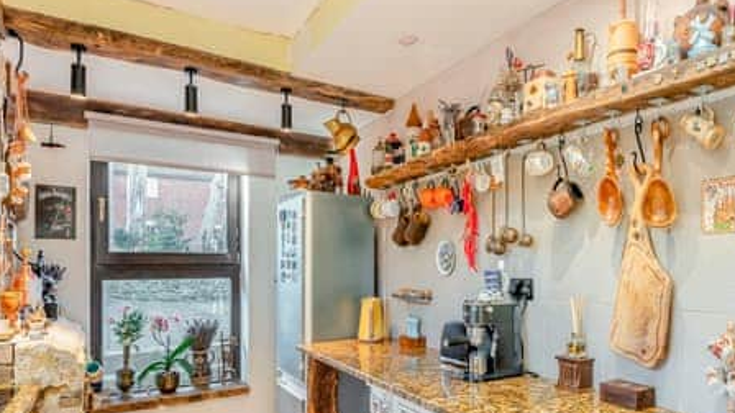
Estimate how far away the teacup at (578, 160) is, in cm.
177.5
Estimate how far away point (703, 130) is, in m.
1.399
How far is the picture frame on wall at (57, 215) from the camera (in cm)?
287.9
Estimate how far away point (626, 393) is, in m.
1.553
